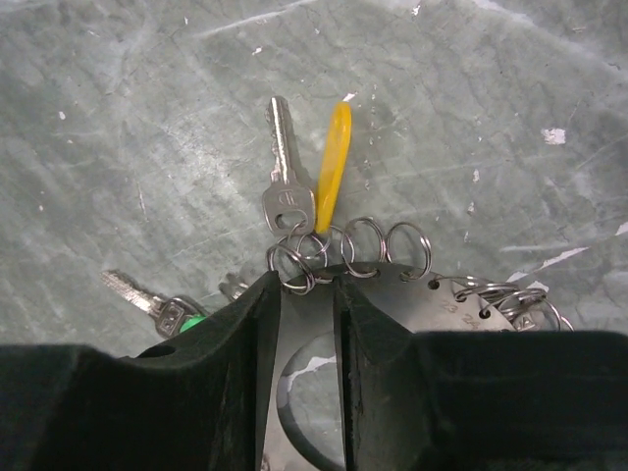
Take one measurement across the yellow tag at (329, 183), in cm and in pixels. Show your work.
Actual span ≈ 5.1 cm
Edges: (319, 233), (346, 102)
Span in pixels = √((346 − 319)² + (233 − 102)²) = 134 px
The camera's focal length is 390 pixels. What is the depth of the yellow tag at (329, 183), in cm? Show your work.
Distance = focal length × actual span ÷ span in pixels = 390 × 5.1 ÷ 134 = 14.8 cm
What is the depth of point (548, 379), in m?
0.032
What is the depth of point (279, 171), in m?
0.154
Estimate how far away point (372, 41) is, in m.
0.137
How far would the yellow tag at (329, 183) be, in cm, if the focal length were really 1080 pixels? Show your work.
Distance = focal length × actual span ÷ span in pixels = 1080 × 5.1 ÷ 134 = 41.1 cm
